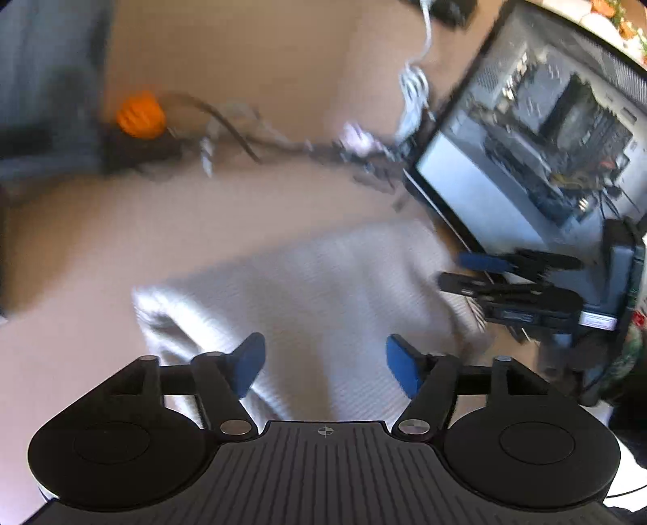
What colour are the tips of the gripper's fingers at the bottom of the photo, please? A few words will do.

Dark blue

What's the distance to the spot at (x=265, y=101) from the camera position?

I'd say 0.379 metres.

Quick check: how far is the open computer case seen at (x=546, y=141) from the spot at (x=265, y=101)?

Straight line: 0.409 metres.

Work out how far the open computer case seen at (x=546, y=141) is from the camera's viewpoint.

0.321 metres, roughly.

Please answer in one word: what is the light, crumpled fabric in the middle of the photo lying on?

Floor

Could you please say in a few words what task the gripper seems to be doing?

Handling or folding a cloth

